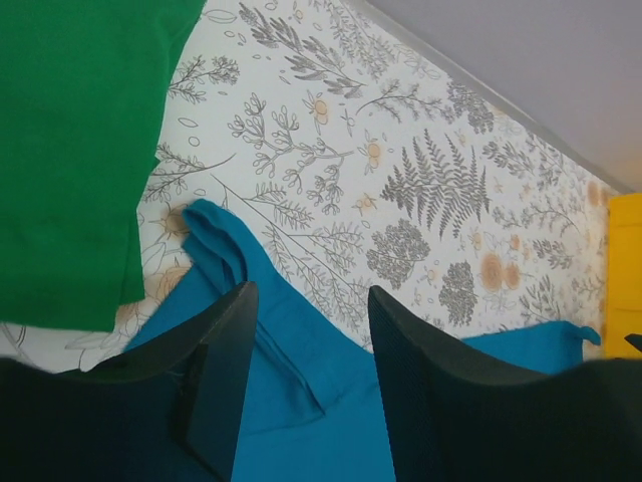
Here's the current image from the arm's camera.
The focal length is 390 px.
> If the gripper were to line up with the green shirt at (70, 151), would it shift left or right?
Left
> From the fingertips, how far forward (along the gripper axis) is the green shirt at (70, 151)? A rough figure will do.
65 millimeters
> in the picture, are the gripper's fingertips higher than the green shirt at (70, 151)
No
